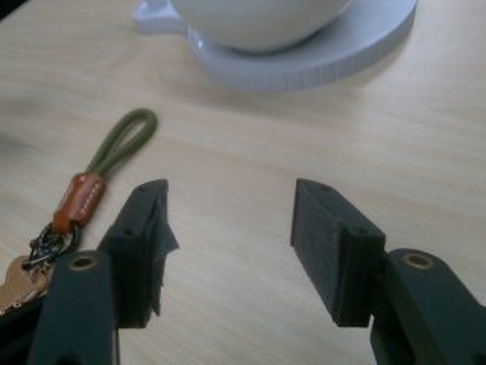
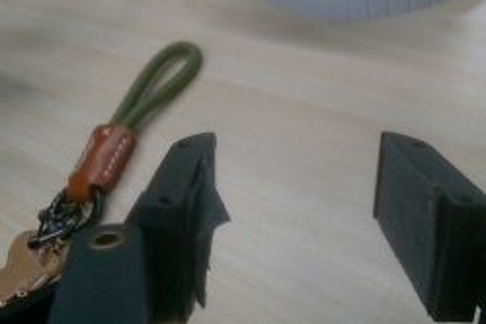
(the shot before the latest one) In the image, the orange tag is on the left.
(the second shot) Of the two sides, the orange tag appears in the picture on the left.
